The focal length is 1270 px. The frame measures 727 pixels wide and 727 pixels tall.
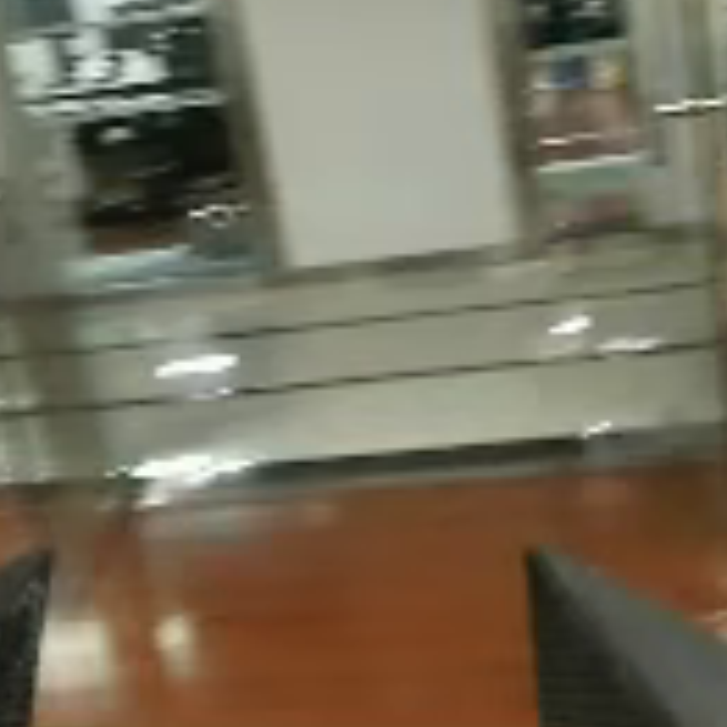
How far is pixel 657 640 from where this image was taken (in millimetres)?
161

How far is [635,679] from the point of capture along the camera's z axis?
6.24 inches

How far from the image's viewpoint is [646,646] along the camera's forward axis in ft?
0.522

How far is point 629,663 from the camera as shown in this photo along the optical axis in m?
0.160

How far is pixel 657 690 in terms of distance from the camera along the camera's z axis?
0.500ft
